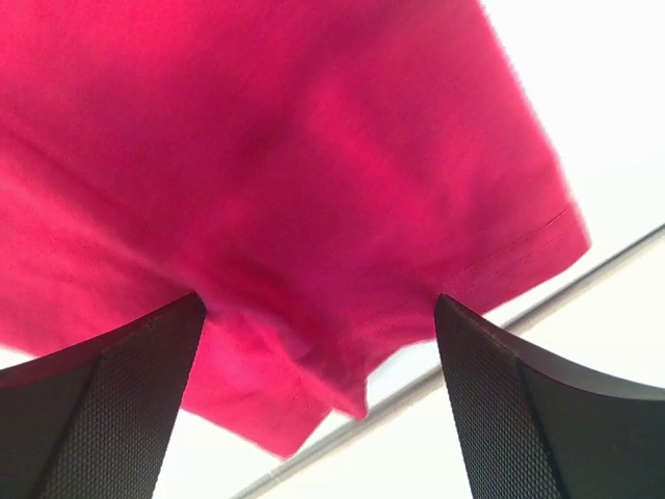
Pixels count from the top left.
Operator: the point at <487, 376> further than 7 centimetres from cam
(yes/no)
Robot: yes
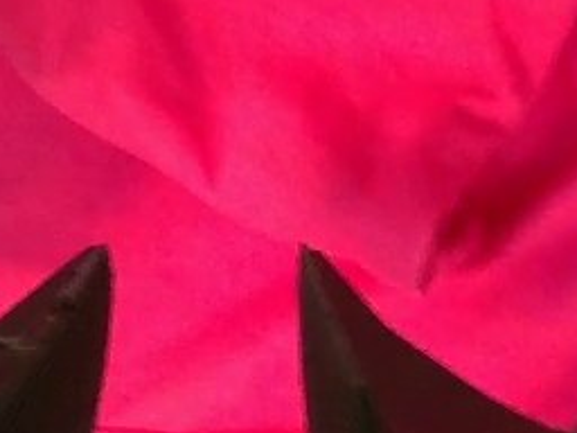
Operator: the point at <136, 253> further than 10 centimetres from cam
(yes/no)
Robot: yes
